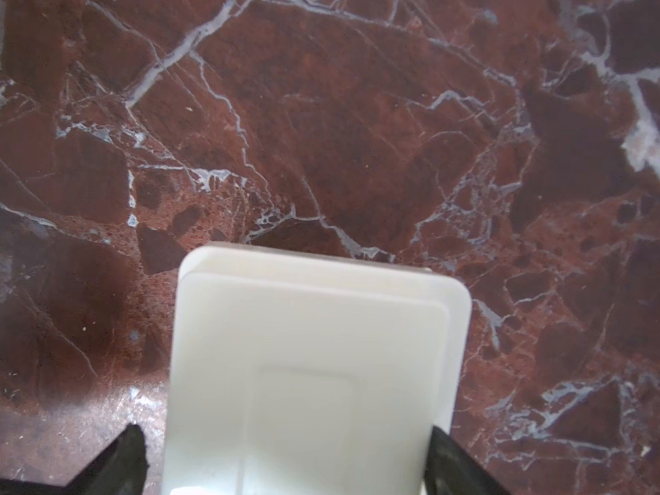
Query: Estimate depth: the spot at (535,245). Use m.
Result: 0.197 m
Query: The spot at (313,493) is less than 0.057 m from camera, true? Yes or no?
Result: no
